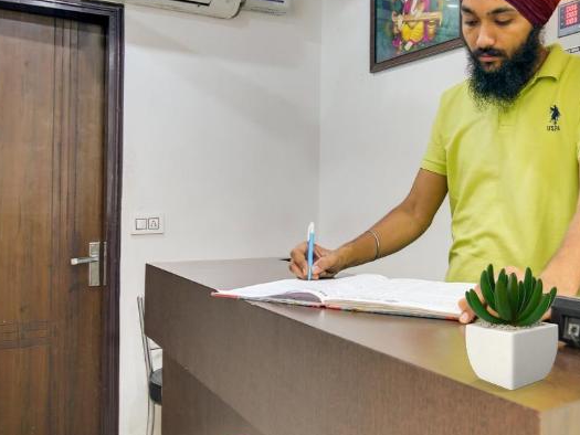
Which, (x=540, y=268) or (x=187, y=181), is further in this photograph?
(x=187, y=181)

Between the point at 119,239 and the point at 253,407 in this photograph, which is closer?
the point at 253,407

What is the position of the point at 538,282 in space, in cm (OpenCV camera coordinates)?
(25, 6, 58)

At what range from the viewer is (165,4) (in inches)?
121

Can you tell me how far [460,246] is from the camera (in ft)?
5.11

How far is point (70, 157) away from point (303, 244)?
2.07 metres

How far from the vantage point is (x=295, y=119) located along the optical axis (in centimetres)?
348

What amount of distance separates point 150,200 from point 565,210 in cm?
226

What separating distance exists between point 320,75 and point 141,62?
3.50 ft

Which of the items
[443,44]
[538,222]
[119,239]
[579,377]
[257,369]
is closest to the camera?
[579,377]

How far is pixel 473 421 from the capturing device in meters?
0.55

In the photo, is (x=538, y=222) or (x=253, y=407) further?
(x=538, y=222)

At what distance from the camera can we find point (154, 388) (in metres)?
2.98

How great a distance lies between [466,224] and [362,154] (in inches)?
63.5

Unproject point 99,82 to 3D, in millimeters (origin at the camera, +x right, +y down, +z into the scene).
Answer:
(-1003, -722, 3136)

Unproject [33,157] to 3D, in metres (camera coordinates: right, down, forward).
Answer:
(-1.28, -0.31, 3.02)

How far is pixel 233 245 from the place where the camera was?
3.35m

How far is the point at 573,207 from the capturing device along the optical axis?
137 cm

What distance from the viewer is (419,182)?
1748 millimetres

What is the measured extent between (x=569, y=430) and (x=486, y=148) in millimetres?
1091

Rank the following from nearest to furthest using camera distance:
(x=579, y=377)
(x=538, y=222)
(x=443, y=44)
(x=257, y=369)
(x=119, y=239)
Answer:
(x=579, y=377) < (x=257, y=369) < (x=538, y=222) < (x=443, y=44) < (x=119, y=239)

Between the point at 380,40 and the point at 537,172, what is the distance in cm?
174

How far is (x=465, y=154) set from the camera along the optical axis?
1562 mm
